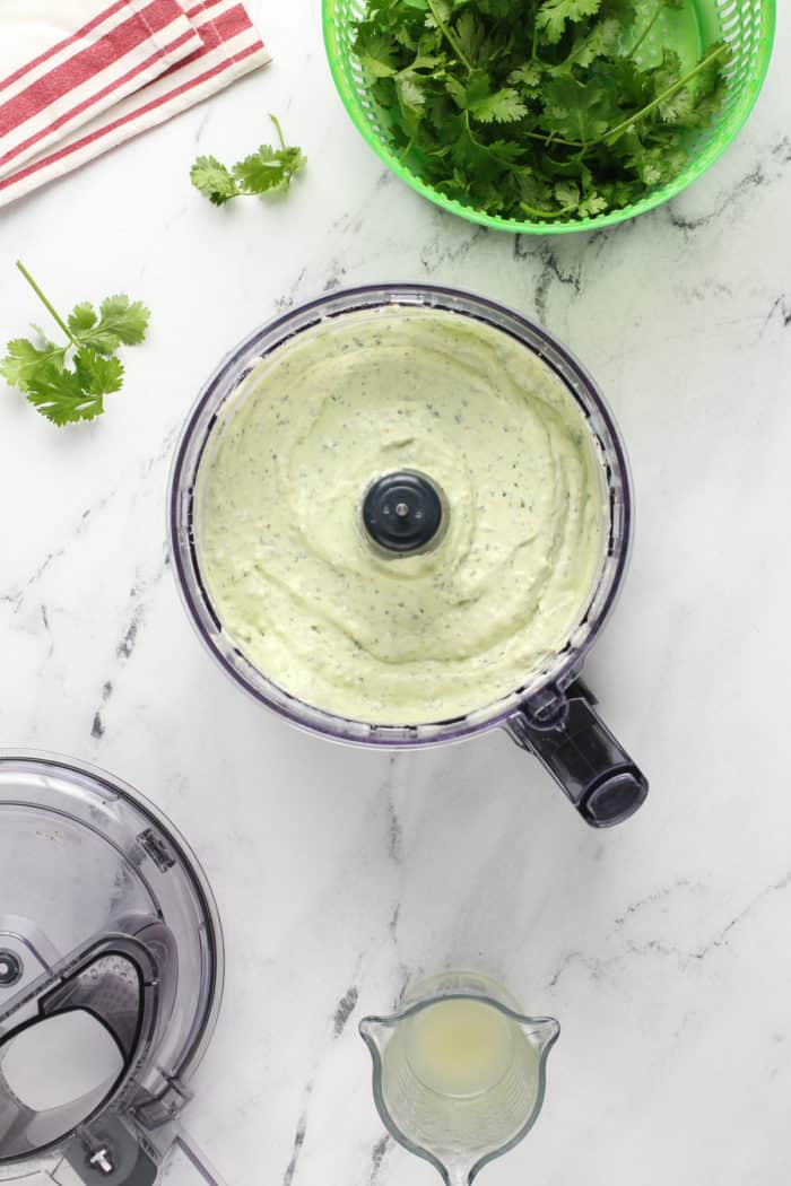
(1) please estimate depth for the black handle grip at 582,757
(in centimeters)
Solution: Maybe 75 centimeters.
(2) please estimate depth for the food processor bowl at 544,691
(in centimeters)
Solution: Maybe 77 centimeters.
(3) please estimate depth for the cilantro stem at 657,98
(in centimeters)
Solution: Maybe 83 centimeters.
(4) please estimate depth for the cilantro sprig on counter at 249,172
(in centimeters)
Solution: Maybe 87 centimeters.
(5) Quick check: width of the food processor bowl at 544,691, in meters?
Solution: My estimate is 0.20 meters.
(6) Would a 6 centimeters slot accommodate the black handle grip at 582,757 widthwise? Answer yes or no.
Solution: yes
